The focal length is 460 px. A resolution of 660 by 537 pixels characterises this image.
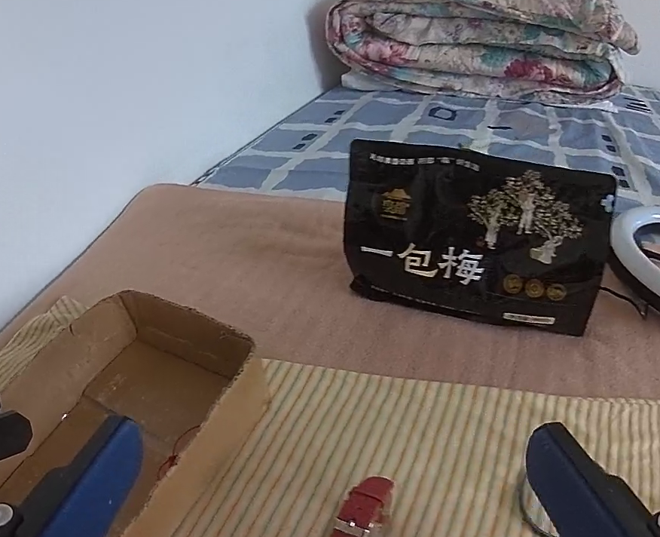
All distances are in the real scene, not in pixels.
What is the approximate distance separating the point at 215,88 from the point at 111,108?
0.248 m

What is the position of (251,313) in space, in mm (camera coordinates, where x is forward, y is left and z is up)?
(452, 78, -44)

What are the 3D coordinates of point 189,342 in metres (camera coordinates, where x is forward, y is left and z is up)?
(0.378, 0.119, -0.062)

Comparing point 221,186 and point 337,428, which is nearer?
point 337,428

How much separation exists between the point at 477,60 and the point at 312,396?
0.917 metres

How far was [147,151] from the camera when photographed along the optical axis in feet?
2.217

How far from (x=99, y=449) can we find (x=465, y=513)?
253 millimetres

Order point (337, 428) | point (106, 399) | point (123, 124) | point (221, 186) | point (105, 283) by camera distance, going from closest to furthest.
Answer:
point (337, 428), point (106, 399), point (105, 283), point (123, 124), point (221, 186)

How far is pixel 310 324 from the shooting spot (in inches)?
16.92

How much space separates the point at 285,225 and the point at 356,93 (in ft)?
2.206

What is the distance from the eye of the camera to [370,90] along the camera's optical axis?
1.108m

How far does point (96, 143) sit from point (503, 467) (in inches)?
24.53

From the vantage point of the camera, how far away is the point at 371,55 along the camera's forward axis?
1.036 m

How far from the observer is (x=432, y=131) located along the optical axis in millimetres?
828

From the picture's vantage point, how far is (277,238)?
0.557 metres

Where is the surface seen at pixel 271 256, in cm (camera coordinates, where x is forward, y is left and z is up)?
(52.9, 6.7, 1.4)

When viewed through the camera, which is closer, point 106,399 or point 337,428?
point 337,428

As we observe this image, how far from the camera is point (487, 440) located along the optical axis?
0.305 m

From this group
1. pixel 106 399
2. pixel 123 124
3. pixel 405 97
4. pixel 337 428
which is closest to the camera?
pixel 337 428

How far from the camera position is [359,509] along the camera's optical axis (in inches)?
8.88

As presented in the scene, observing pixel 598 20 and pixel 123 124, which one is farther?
pixel 598 20

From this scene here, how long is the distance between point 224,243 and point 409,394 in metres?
0.315

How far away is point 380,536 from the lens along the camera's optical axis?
258mm
